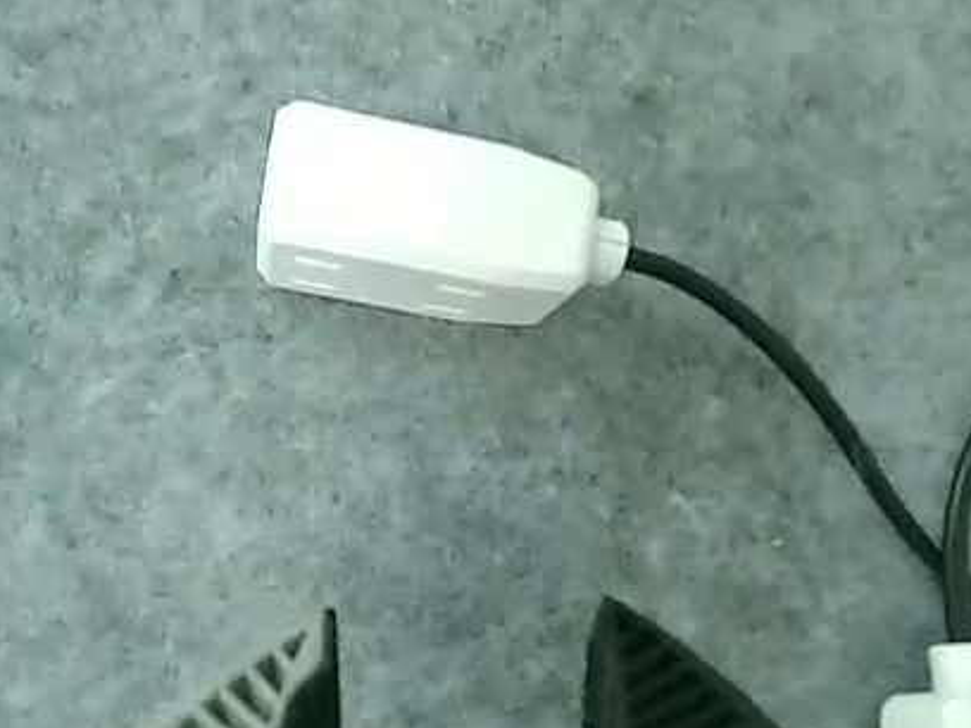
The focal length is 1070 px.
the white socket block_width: 30 mm.
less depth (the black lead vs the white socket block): The white socket block.
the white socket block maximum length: 57 mm.
